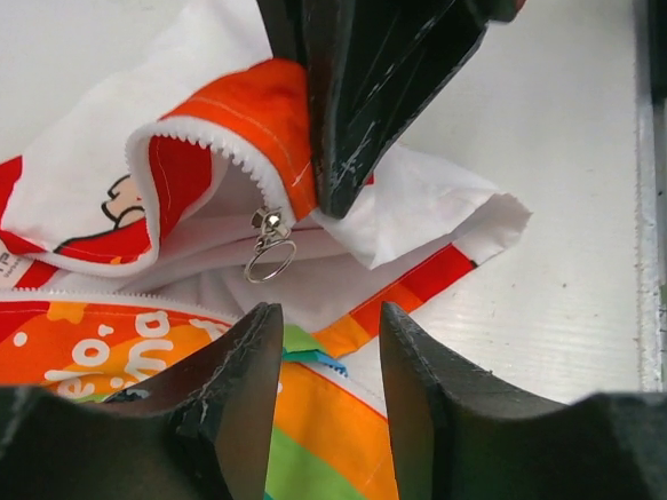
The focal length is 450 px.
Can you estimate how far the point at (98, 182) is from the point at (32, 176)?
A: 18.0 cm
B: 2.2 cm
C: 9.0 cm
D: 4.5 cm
D

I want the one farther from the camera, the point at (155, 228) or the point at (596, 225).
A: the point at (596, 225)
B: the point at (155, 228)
A

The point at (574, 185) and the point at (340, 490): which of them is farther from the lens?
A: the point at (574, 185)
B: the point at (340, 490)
A

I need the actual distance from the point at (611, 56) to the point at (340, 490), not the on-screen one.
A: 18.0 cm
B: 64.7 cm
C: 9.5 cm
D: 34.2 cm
D

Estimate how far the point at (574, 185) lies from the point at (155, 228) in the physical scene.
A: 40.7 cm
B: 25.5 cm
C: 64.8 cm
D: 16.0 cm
B

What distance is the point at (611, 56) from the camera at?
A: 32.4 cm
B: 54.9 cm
A

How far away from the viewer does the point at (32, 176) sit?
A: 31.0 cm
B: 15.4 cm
A

